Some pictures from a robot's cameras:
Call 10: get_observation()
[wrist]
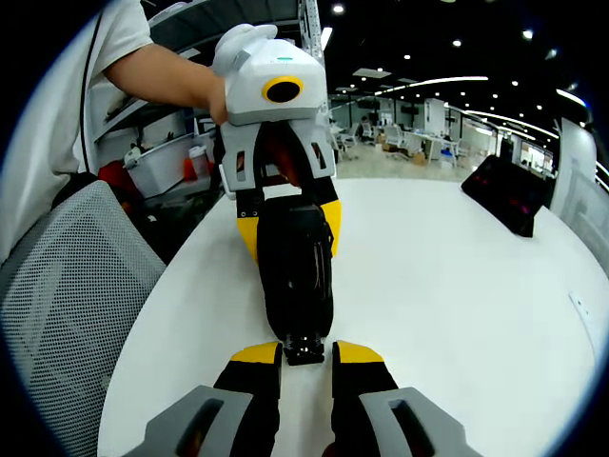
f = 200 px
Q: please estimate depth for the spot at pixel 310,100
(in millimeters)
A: 120
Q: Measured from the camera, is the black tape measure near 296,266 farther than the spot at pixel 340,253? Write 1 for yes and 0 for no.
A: 0
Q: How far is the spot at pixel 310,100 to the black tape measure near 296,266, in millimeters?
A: 118
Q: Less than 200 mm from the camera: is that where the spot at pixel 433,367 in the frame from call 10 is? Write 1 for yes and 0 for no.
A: 1
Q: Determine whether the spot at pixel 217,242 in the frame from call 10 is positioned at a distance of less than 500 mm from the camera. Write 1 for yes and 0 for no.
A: 1
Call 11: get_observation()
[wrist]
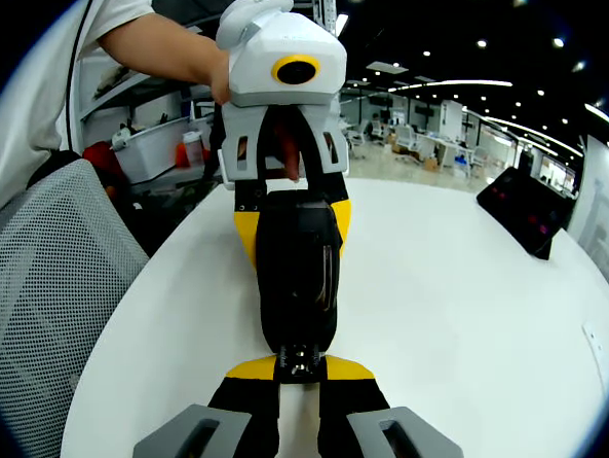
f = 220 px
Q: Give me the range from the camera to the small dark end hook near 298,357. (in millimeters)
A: 105
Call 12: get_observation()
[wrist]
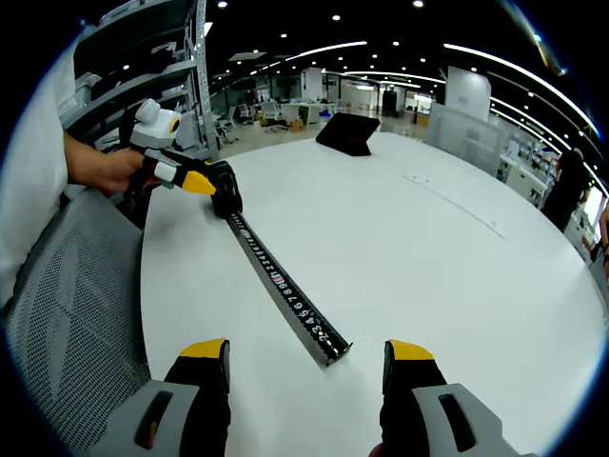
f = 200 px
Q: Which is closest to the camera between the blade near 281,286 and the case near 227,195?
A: blade
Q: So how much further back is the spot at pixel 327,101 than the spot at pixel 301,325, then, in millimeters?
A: 4174
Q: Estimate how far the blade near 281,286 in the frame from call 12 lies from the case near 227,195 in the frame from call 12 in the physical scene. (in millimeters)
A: 185
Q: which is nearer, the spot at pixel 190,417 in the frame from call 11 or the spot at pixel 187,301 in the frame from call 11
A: spot at pixel 190,417 in the frame from call 11
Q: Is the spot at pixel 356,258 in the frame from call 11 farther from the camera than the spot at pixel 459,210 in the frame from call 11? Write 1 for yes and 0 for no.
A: 0
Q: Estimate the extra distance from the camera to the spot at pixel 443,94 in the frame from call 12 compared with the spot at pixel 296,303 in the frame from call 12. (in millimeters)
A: 2862
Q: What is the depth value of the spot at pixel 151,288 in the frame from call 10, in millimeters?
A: 209
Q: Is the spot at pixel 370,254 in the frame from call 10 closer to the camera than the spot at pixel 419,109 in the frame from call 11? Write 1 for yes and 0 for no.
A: 1
